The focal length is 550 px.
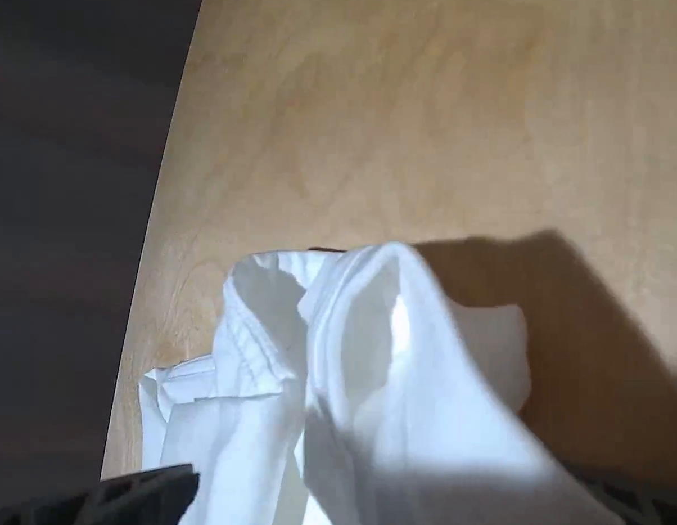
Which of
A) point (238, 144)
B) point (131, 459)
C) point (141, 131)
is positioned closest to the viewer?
point (238, 144)

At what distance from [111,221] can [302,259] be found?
0.67 m

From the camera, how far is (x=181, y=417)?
0.20 metres

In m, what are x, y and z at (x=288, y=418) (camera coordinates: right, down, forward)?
(-0.014, 0.041, 0.142)

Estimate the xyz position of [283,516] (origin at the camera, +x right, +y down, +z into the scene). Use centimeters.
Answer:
(-1.8, 7.8, 16.3)

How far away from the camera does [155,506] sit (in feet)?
0.30

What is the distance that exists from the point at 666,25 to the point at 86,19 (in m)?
0.76

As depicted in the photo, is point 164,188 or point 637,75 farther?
point 164,188

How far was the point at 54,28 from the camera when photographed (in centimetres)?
68.4

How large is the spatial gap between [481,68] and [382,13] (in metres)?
0.05

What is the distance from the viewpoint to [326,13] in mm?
208

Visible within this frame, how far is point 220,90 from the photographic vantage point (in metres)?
0.27

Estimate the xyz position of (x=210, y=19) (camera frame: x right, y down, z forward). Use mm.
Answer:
(-68, -128, 292)

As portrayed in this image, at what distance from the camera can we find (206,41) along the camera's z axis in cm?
28.9

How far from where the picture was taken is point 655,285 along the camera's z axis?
0.333ft

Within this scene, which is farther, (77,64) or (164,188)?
(77,64)

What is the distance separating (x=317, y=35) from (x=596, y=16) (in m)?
0.11

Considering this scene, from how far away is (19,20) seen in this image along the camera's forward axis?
657 millimetres

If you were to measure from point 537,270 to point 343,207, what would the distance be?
0.07 metres

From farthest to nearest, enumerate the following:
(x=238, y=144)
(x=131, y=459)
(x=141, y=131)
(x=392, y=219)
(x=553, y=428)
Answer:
1. (x=141, y=131)
2. (x=131, y=459)
3. (x=238, y=144)
4. (x=392, y=219)
5. (x=553, y=428)

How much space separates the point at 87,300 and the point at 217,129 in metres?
0.59

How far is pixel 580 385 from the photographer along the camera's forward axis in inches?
4.29

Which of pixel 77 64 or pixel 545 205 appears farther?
pixel 77 64
